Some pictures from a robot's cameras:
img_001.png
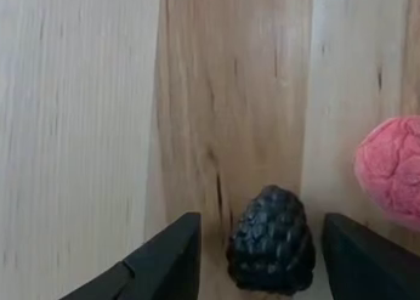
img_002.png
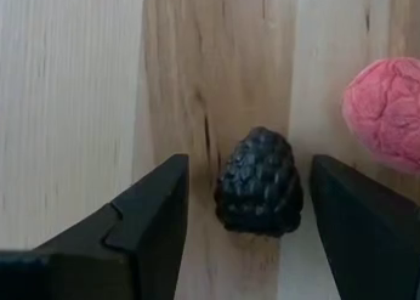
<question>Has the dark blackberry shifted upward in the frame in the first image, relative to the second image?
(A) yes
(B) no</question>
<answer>(B)</answer>
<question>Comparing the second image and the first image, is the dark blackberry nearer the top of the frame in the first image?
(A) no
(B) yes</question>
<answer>(A)</answer>
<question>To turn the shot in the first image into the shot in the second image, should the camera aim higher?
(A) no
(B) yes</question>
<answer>(A)</answer>
